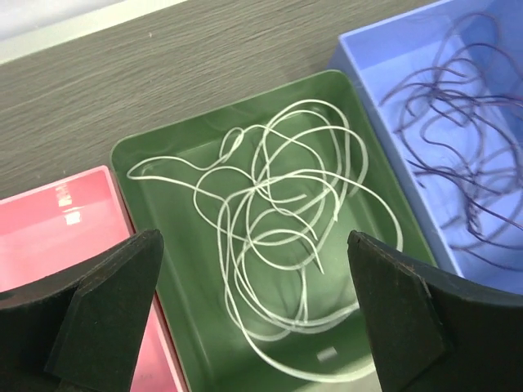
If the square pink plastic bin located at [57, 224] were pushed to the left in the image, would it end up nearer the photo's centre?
no

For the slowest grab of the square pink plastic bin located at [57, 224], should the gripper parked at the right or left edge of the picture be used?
right

